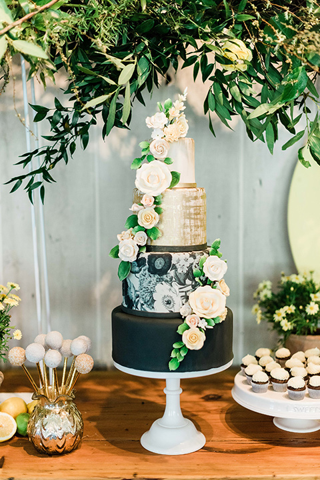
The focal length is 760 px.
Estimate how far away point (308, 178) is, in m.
2.126
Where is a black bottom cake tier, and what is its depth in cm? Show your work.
Position in the image: (160, 341)
Edge pixels: (112, 339), (231, 349)
Size in pixels = √((231 - 112)² + (349 - 339)²) = 119 px
True size ≈ 25.1 cm
Depth = focal length × true size / size in pixels = 760 × 25.1 / 119 = 160.3 cm
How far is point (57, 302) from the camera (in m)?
2.166
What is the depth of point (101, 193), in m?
2.143
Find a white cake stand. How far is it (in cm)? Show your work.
Position in the image: (172, 419)
Edge pixels: (172, 372), (175, 455)
Size in pixels = √((175 - 172)² + (455 - 372)²) = 83 px
True size ≈ 18.2 cm
Depth = focal length × true size / size in pixels = 760 × 18.2 / 83 = 166.7 cm
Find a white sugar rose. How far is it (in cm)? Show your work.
Position in the image: (153, 178)
Edge pixels: (137, 187), (169, 169)
Size in pixels = √((169 - 137)² + (187 - 169)²) = 37 px
True size ≈ 7.7 cm
Depth = focal length × true size / size in pixels = 760 × 7.7 / 37 = 158.2 cm
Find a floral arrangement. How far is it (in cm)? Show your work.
Position in the image: (152, 182)
Edge pixels: (123, 279), (185, 89)
Size in pixels = √((185 - 123)² + (279 - 89)²) = 200 px
True size ≈ 42.5 cm
Depth = focal length × true size / size in pixels = 760 × 42.5 / 200 = 161.5 cm
